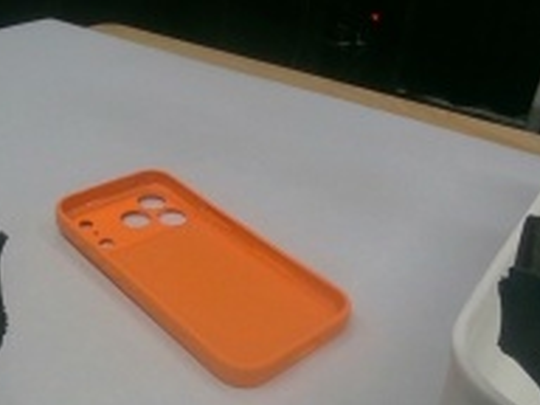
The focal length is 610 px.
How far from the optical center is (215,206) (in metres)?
0.335

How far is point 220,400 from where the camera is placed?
9.13 inches

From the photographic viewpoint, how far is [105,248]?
11.99 inches

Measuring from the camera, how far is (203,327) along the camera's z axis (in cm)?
26.4

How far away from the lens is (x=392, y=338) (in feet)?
0.899

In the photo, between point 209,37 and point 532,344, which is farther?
point 209,37

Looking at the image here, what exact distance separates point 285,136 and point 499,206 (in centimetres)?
15.1

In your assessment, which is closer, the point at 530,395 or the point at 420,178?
the point at 530,395

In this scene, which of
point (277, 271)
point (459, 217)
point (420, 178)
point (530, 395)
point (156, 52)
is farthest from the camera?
point (156, 52)

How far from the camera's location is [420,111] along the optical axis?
1.900 feet

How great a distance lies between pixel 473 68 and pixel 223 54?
4.543 feet

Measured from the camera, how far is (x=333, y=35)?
194.2 centimetres

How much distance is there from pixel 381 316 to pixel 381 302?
1.1 cm

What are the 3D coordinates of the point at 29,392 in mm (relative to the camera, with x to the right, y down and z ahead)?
(-92, 73, 223)

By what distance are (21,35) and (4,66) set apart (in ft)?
0.316

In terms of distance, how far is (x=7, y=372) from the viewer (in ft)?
0.753

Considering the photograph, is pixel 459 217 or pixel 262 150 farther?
pixel 262 150

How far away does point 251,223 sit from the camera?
0.344 meters

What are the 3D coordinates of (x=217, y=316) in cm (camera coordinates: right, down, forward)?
(-2.4, 5.1, 27.2)

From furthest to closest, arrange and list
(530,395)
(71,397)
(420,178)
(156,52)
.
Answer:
(156,52) > (420,178) > (530,395) > (71,397)

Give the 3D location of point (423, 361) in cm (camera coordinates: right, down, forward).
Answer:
(6.3, 6.6, 26.4)

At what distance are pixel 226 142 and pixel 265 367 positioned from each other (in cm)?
22.5

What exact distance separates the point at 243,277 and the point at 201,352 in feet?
0.199
